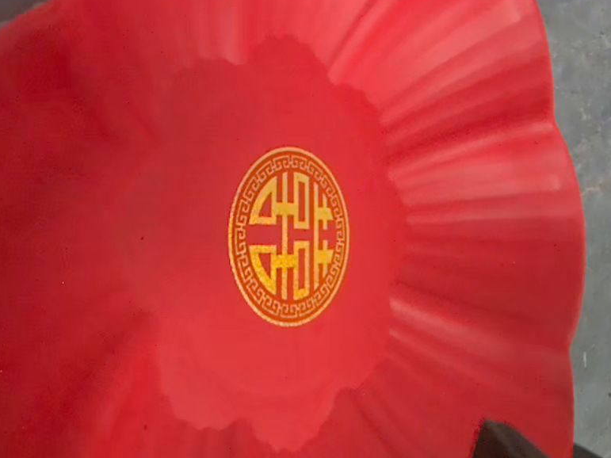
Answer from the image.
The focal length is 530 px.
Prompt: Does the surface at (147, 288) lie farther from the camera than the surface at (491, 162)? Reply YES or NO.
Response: NO.

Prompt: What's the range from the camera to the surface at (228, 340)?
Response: 6.8 inches.

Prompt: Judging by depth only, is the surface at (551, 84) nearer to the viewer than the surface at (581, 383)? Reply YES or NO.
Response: YES.

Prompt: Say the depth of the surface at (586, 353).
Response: 15.0 inches.

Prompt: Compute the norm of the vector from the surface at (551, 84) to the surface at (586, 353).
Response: 8.6 inches.

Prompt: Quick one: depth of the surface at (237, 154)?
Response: 6.8 inches.

